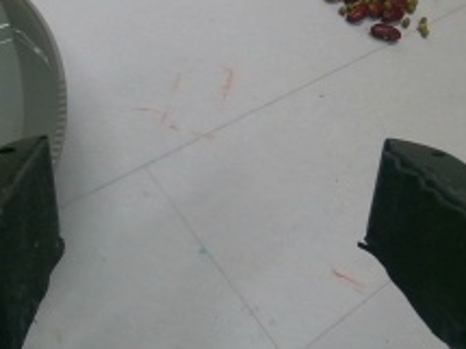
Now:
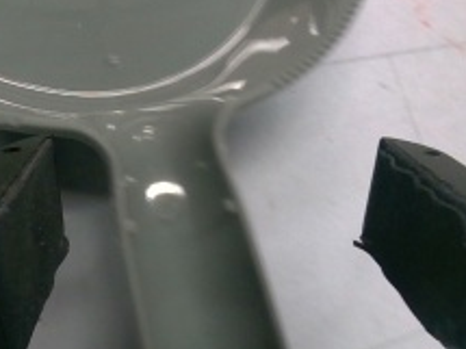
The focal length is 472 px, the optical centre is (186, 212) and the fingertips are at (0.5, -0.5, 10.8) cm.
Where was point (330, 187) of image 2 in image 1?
[113, 302]
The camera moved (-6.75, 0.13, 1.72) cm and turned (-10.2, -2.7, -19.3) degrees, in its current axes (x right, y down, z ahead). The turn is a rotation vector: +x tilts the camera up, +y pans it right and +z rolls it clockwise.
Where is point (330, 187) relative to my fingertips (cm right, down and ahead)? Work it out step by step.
Same point in image 1: (113, 302)
Lens distortion: small
With the camera's turn undone = (113, 302) rotated by (10.2, 2.7, 19.3) degrees = (125, 193)
Shift in x = 125 - 330 = -205 px
Pixels from centre = 125 - 186 = -61 px
Depth = (focal length * move right - pixels from centre * move ahead) / shift = (472 * (-6.75) - (-61) * 1.72) / (-205) = (-3186 - (-104.92)) / (-205) = -3081.08 / (-205) = 15.0 cm
Right of the camera = (x - centre x) * depth / focal length = (330 - 186) * 15.0 / 472 = 4.6 cm
Down from the camera = (y - centre y) * depth / focal length = (187 - 212) * 15.0 / 472 = -0.8 cm
Offset = (right, down, depth) - fingertips = (4.6, -0.8, 15.0) - (0.5, -0.5, 10.8) = (4.1, -0.3, 4.2) cm
Is that point where the fingertips would close? no
